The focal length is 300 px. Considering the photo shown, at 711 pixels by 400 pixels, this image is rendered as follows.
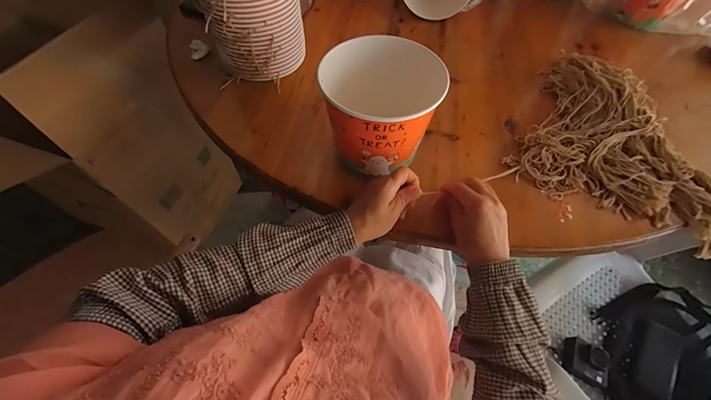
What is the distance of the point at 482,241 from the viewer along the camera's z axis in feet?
1.172

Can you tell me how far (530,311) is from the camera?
334mm

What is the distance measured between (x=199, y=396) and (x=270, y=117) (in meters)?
0.433

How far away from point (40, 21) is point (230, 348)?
56.95 inches

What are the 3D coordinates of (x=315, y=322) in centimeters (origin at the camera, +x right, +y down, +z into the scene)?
(-4.5, 13.7, 33.9)

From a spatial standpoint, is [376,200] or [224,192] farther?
[224,192]

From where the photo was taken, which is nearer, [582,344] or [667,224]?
[667,224]

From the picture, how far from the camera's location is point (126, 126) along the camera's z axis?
738 millimetres

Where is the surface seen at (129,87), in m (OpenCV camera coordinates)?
(-0.521, -0.261, 0.700)

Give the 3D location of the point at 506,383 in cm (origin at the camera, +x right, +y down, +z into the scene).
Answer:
(15.1, 18.4, 30.5)

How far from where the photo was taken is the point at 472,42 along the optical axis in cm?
65.8

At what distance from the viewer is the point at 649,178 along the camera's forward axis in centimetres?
43.6

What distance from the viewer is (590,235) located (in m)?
0.418

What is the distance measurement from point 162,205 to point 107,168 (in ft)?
0.746

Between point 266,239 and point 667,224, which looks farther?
point 667,224

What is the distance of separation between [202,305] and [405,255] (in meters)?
0.370

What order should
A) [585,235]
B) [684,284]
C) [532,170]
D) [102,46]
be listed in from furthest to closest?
[684,284] > [102,46] > [532,170] > [585,235]

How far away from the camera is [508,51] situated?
650 millimetres

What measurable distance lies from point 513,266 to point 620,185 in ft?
0.808

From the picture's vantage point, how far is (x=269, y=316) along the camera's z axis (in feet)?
1.003

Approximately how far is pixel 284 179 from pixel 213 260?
0.173 meters

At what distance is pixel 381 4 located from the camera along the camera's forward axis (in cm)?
73.4

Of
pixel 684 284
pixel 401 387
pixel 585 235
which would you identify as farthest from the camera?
pixel 684 284
